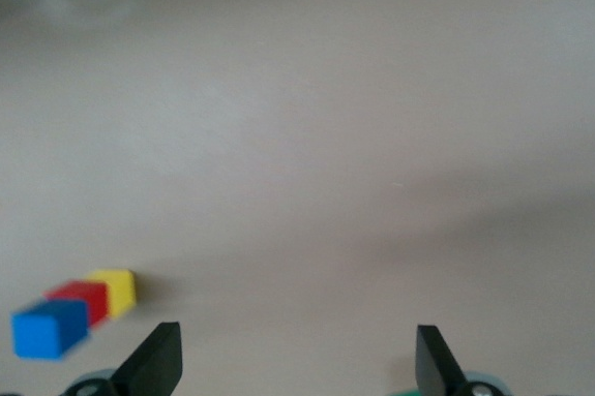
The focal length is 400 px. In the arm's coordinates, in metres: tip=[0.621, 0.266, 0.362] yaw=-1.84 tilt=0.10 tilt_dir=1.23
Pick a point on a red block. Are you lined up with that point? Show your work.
Red block: at (91, 292)
Spot straight below the gripper: (345, 204)
Gap right in the image ≈ -0.306 m
Gap up in the image ≈ -0.095 m
Image right, in the arm's axes = (cos(yaw), sin(yaw)) = (cos(-1.84), sin(-1.84)) = (-0.266, -0.964)
Image up, in the arm's axes = (-sin(yaw), cos(yaw)) = (0.964, -0.266)
Move = gap right × image right + gap up × image up = -0.306 × (-0.266, -0.964) + (-0.095) × (0.964, -0.266) = (-0.010, 0.320) m
New position = tip + move = (0.621, 0.266) + (-0.010, 0.320) = (0.611, 0.586) m
Length of the move = √((-0.010)² + 0.320²) = 0.320 m
Lined up (within 0.02 m)? 0.320 ≥ 0.02, so no
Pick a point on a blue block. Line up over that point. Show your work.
Blue block: at (48, 328)
Spot straight below the gripper: (345, 204)
Gap right in the image ≈ -0.305 m
Gap up in the image ≈ -0.108 m
Image right, in the arm's axes = (cos(yaw), sin(yaw)) = (cos(-1.84), sin(-1.84)) = (-0.266, -0.964)
Image up, in the arm's axes = (-sin(yaw), cos(yaw)) = (0.964, -0.266)
Move = gap right × image right + gap up × image up = -0.305 × (-0.266, -0.964) + (-0.108) × (0.964, -0.266) = (-0.023, 0.323) m
New position = tip + move = (0.621, 0.266) + (-0.023, 0.323) = (0.598, 0.589) m
Length of the move = √((-0.023)² + 0.323²) = 0.324 m
Already lined up (within 0.02 m)? 0.324 ≥ 0.02, so no
